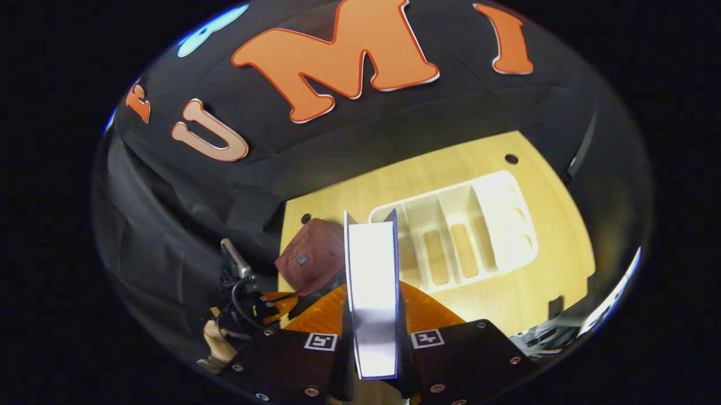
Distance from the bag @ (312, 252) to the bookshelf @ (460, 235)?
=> roughly 44.0 centimetres
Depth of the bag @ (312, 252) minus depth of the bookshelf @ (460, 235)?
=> roughly 7.8 centimetres
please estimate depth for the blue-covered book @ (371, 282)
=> roughly 10.6 centimetres
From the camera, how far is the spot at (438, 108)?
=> roughly 39.2 centimetres
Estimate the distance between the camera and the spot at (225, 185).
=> roughly 64.8 centimetres
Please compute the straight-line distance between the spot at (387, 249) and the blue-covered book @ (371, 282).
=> roughly 2.5 centimetres
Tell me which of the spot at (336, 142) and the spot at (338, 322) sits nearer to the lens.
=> the spot at (338, 322)
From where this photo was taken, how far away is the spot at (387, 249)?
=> roughly 11.1 centimetres
